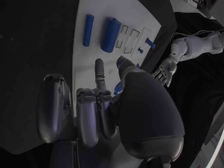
Measured across, the cylinder at (110, 34) comes to thirty-one millimetres.
Comparing the bar at (87, 29) and the cylinder at (110, 34), the more distant object is the cylinder.
The vector from the cylinder at (110, 34) to the bar at (87, 29) has a length of forty-nine millimetres.
